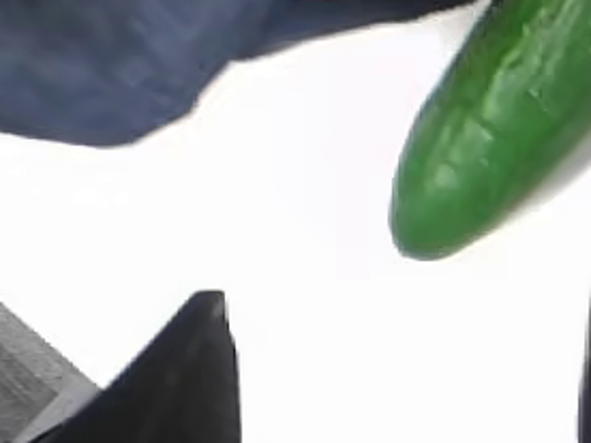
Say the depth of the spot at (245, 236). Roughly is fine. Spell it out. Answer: Thirty-two centimetres
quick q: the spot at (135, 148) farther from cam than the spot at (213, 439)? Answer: Yes
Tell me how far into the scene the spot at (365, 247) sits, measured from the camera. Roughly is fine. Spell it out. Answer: Thirty centimetres
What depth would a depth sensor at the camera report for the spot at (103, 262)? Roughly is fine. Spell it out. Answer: Thirty-five centimetres
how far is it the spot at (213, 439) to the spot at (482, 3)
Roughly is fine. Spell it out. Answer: Eighteen centimetres
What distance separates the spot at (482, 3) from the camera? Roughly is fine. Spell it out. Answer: Twenty-six centimetres
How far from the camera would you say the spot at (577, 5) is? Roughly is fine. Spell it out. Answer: Twenty-one centimetres
